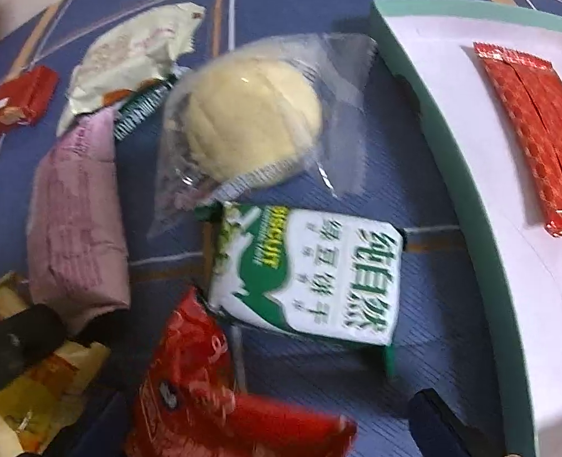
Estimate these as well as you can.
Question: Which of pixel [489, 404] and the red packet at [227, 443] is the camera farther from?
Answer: It would be pixel [489, 404].

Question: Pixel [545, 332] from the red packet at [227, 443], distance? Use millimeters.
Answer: Approximately 130 mm.

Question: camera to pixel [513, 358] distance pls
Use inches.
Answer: Estimated at 3.6 in.

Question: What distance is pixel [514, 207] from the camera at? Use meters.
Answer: About 0.126 m from the camera.

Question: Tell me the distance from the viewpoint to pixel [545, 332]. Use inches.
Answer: Pixel [545, 332] sits about 4.2 in away.

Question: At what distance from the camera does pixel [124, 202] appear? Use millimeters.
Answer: It's 156 mm away.

